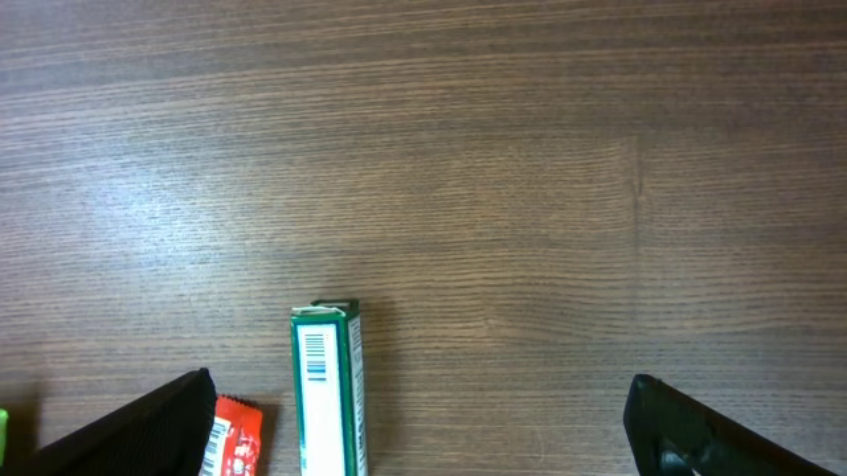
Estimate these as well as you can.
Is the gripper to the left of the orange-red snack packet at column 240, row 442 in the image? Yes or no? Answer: no
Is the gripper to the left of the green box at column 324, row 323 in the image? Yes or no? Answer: no
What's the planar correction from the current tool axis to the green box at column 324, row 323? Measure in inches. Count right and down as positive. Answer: (-1.7, 1.7)
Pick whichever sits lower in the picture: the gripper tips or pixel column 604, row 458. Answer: pixel column 604, row 458
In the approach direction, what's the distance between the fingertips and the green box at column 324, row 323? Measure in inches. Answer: 3.3
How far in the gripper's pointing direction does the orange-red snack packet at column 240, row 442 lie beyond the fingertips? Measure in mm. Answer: 81
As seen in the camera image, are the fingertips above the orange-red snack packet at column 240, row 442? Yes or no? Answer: yes
